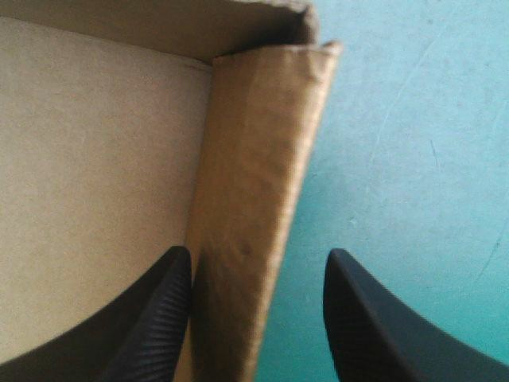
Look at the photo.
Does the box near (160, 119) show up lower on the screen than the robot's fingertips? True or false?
false
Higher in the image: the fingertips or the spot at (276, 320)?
the fingertips
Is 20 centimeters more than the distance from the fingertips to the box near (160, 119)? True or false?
true
